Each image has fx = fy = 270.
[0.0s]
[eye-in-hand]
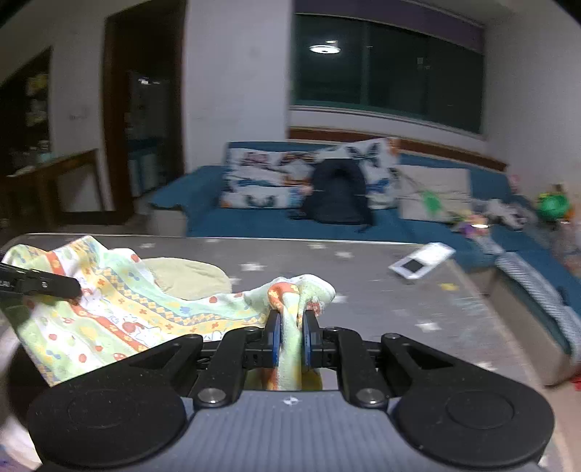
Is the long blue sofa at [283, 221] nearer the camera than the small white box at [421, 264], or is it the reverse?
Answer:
the small white box
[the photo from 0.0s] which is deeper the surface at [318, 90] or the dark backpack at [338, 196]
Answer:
the surface at [318, 90]
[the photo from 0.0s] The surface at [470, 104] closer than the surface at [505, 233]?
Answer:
nope
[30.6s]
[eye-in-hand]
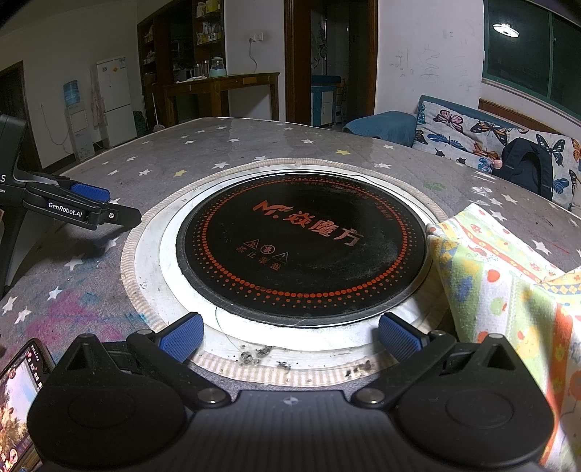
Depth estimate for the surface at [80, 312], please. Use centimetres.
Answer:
around 15 centimeters
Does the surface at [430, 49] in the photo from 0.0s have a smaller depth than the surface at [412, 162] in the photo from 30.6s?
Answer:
nope
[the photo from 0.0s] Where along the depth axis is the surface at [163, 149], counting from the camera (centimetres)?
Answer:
around 337 centimeters
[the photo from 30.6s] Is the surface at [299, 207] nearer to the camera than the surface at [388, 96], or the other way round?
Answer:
the surface at [299, 207]
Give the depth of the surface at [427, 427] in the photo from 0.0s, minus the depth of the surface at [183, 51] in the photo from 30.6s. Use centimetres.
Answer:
-307 centimeters
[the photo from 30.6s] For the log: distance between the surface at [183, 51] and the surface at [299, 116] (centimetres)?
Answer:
around 266 centimeters
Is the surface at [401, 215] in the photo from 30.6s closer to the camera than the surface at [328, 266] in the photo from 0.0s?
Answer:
yep
